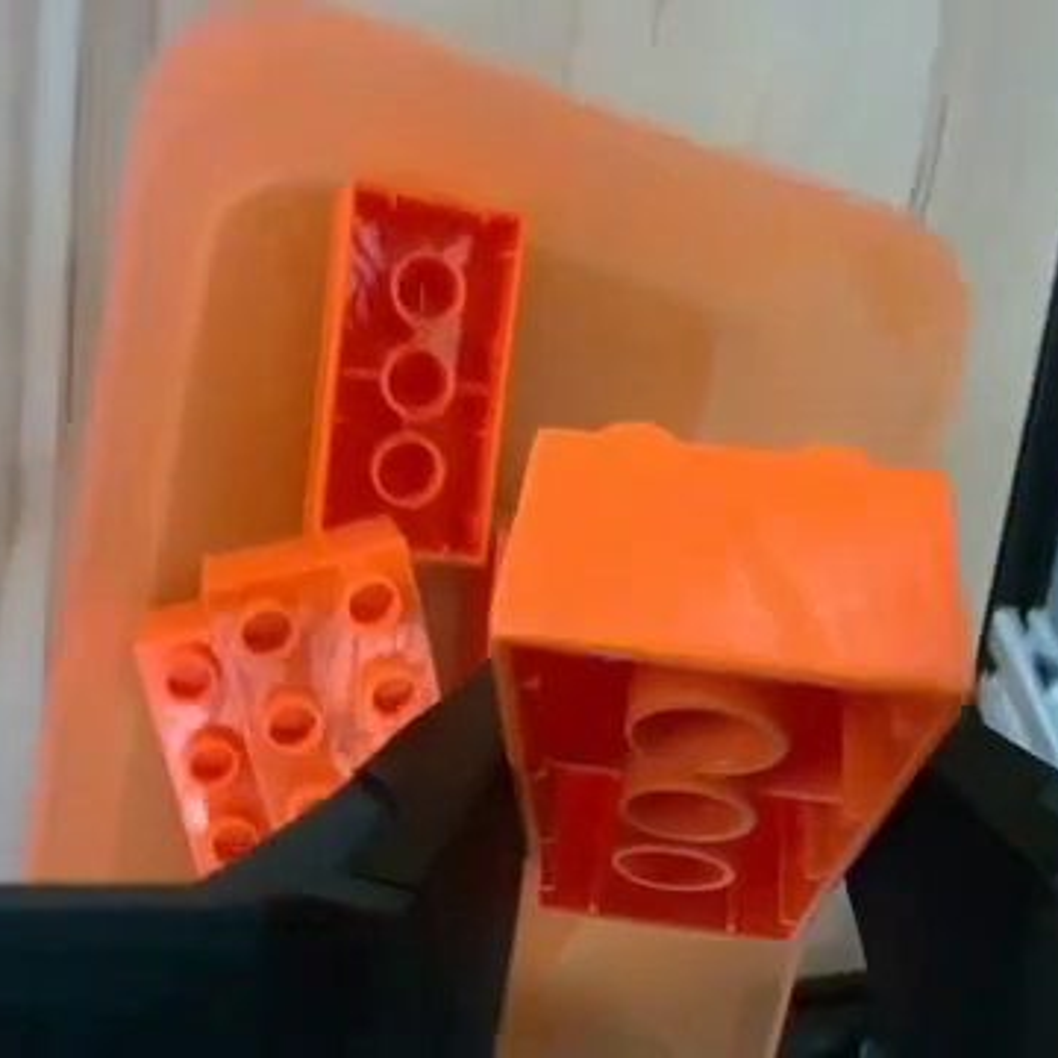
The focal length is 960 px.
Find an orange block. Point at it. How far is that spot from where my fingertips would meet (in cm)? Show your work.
Where the fingertips would meet: at (679, 704), depth ≈ 11.0 cm
Orange block: at (733, 589), depth ≈ 6.6 cm
Ahead = object depth − fingertip depth = 6.6 − 11.0 = -4.4 cm
Right of the fingertips ≈ 0.0 cm
Down from the fingertips ≈ -1.5 cm
Straight-line distance = √(ahead² + right² + down²) = √((-4.4)² + 0.0² + (-1.5)²) = 4.6 cm
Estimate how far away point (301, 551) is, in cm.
16.4
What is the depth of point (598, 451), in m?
0.07
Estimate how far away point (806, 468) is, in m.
0.07
